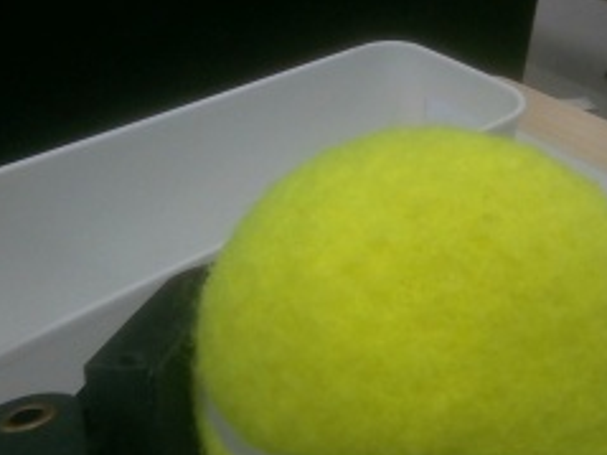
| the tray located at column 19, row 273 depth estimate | 9.2 in |
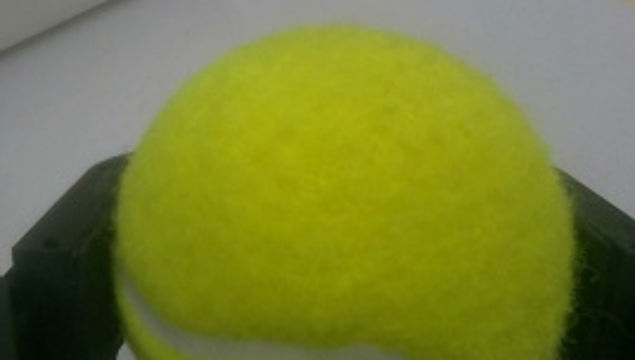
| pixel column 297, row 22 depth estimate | 8.9 in |
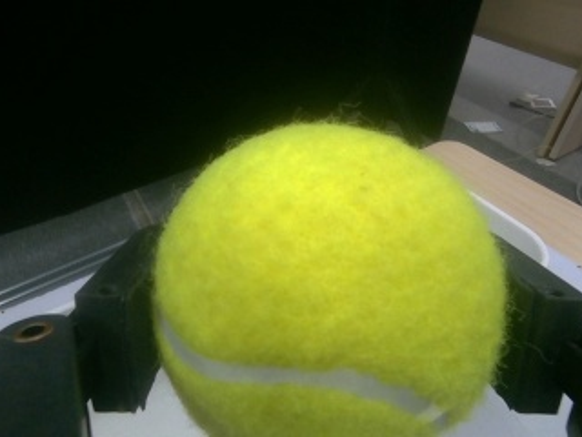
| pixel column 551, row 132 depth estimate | 58.9 in |
